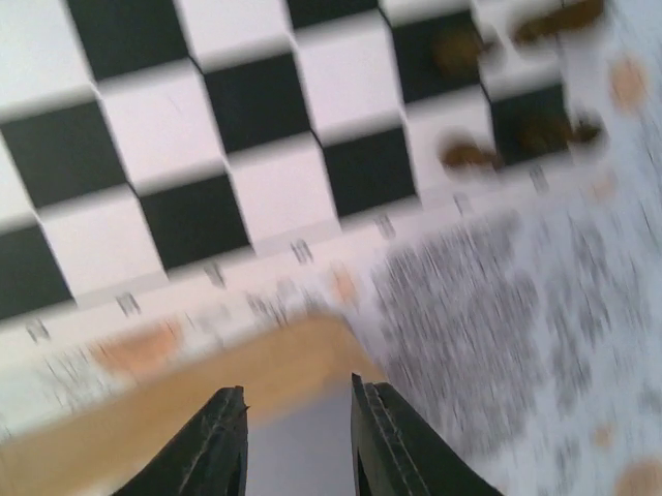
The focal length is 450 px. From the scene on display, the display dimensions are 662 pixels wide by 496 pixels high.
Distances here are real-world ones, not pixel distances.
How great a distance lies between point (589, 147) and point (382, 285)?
0.113 m

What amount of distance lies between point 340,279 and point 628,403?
0.187 meters

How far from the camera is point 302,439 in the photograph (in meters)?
0.212

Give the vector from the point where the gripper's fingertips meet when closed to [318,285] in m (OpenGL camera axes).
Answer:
(-0.001, 0.018, -0.099)

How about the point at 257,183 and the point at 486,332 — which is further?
the point at 486,332

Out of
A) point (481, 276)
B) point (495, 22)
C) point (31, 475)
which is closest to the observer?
point (31, 475)

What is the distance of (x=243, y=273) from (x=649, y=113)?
196mm

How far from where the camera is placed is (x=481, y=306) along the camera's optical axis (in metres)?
0.217

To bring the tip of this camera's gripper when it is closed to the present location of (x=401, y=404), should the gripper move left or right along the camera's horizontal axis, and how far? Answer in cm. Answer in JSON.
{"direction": "right", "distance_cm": 1.7}

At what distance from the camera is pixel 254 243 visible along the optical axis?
18.2cm

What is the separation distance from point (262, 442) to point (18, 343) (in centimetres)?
11.4

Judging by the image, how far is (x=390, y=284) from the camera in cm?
20.2

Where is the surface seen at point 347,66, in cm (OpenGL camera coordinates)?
(0.6, 7.0, -17.3)

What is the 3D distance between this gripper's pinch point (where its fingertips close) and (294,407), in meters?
0.120

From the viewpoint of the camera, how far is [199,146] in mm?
167

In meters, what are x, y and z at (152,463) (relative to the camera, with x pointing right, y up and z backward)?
(-0.025, -0.030, -0.060)

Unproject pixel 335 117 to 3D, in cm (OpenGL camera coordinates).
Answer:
(0.2, 5.2, -17.7)

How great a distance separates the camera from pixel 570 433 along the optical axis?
0.830 ft

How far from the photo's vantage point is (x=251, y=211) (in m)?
0.178

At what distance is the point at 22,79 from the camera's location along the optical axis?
147mm

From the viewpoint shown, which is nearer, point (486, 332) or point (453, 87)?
point (453, 87)

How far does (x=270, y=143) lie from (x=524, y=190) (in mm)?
116

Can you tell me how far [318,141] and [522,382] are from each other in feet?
0.538

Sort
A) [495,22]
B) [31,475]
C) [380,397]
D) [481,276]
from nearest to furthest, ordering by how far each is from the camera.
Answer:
[380,397], [31,475], [495,22], [481,276]

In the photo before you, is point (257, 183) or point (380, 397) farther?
point (257, 183)

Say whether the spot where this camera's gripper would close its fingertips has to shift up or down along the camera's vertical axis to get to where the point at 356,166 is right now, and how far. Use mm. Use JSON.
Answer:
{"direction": "up", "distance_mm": 68}

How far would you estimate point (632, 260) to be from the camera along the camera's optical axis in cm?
23.1
